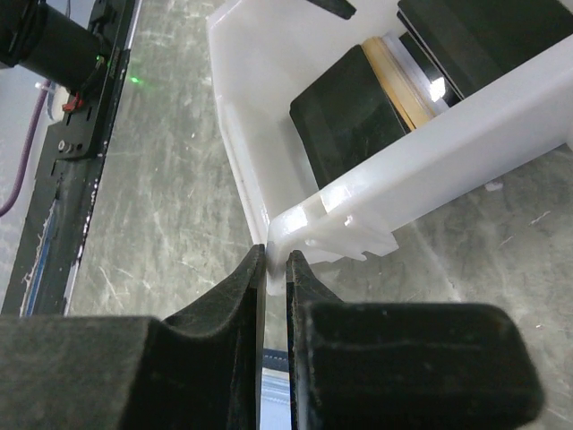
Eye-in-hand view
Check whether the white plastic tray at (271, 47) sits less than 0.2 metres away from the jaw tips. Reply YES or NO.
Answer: YES.
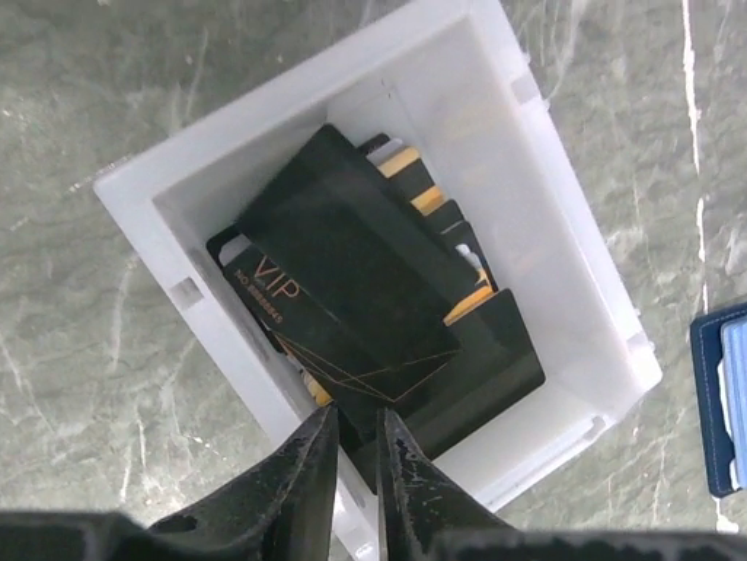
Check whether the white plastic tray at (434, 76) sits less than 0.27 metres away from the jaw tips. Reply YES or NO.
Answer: YES.
